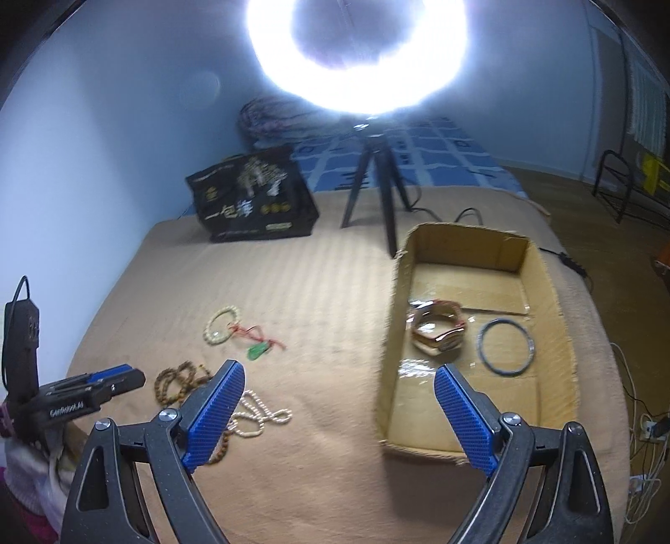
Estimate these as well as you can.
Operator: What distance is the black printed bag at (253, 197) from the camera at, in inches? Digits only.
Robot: 17
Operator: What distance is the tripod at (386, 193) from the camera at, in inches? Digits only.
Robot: 13
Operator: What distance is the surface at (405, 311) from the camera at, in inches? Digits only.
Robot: 11
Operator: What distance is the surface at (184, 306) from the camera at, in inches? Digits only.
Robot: 15
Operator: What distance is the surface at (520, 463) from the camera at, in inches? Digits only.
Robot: 2
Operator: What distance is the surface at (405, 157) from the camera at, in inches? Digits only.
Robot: 27
